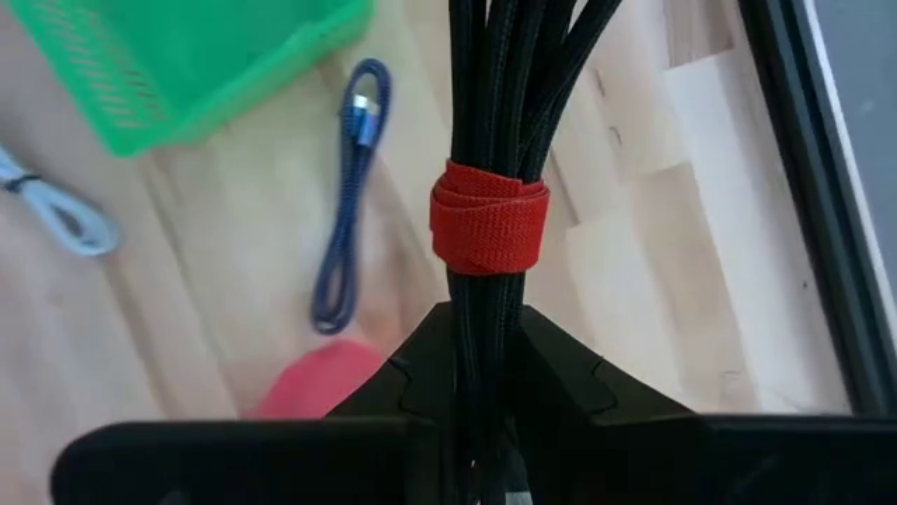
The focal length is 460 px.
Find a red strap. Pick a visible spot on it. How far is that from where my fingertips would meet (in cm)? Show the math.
Where the fingertips would meet: pixel (490, 327), depth ≈ 10.9 cm
Red strap: pixel (489, 215), depth ≈ 8.0 cm
Ahead = object depth - fingertip depth = 8.0 - 10.9 = -2.9 cm
Right of the fingertips ≈ -0.3 cm
Down from the fingertips ≈ -2.5 cm
Straight-line distance = √(ahead² + right² + down²) = √((-2.9)² + (-0.3)² + (-2.5)²) = 3.8 cm
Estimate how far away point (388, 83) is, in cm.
26.1
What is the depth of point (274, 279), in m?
0.272
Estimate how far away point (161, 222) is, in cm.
26.8
